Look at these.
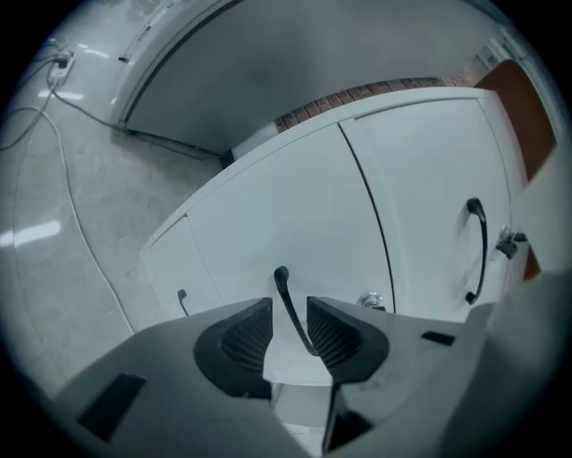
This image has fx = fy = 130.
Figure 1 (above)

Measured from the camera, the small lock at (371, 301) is 9.6 centimetres away.
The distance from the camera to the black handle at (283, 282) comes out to 10.6 centimetres.
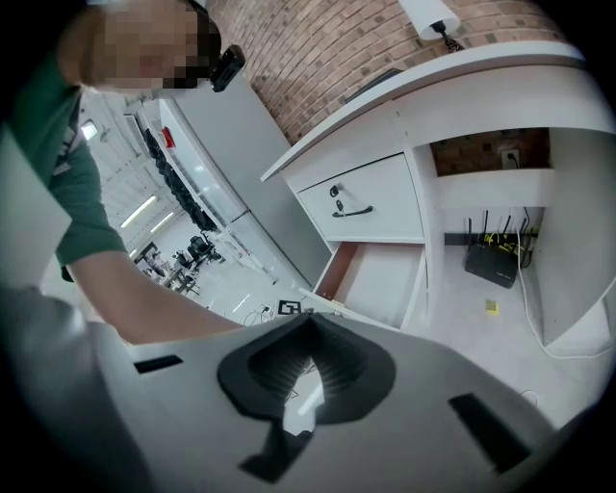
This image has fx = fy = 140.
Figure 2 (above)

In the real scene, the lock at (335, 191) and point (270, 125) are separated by 81.9 centimetres, point to point.
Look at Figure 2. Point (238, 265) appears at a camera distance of 259.0 centimetres.
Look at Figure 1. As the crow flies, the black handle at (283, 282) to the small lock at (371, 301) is 7.7 centimetres.
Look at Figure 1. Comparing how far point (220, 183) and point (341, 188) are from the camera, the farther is point (220, 183).
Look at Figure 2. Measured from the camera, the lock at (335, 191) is 29.8 centimetres away.
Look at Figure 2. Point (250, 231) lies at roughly 76.8 centimetres from the camera.
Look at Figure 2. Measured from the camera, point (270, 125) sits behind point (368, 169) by 50.7 centimetres.
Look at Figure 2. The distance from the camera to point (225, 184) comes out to 61.4 centimetres.
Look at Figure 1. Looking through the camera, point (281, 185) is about 10.3 centimetres away.
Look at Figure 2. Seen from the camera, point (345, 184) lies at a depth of 29.2 centimetres.
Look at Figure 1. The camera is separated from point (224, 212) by 12.3 centimetres.
